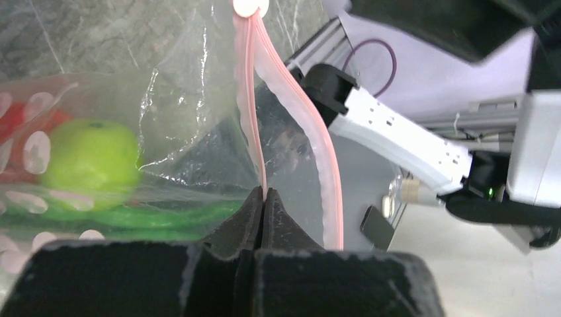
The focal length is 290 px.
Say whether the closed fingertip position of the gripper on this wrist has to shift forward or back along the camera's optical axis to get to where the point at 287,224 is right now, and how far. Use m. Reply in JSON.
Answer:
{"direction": "back", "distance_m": 0.056}

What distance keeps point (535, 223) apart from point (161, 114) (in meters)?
0.487

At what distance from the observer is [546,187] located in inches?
12.47

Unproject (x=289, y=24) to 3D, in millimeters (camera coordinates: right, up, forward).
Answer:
(18, 252, 528)

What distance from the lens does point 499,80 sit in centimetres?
54.6

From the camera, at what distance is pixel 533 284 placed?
3.575 ft

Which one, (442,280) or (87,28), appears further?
(442,280)

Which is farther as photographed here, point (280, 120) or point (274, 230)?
point (280, 120)

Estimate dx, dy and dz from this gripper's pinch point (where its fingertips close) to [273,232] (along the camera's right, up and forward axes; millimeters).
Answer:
(4, -4, -62)

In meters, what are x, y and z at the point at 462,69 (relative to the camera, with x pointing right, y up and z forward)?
(0.363, 0.182, 0.563)

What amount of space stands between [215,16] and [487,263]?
1475 mm

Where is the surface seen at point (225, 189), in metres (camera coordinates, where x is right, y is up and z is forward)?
(-0.079, -0.043, 0.418)

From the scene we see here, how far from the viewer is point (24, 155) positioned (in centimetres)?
27.4

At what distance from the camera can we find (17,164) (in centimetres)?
27.2

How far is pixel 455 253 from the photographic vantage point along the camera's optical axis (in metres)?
1.336

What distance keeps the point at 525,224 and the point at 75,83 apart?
0.560 meters

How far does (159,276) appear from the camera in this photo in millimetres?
31

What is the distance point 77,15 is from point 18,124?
0.436 ft

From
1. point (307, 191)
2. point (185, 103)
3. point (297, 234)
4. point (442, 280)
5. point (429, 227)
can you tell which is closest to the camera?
point (297, 234)

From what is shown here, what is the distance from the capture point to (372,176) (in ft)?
2.403

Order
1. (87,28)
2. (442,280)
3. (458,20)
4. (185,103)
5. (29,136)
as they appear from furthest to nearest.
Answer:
(442,280)
(185,103)
(87,28)
(29,136)
(458,20)

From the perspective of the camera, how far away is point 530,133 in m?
0.274

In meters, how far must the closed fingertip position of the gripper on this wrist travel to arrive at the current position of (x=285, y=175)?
0.378

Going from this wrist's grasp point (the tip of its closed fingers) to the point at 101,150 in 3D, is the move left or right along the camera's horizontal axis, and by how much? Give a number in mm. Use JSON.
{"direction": "left", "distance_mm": 187}

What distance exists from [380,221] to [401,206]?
0.132 m

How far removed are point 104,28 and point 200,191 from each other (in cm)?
22.8

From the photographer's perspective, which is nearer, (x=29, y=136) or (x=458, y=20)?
(x=458, y=20)
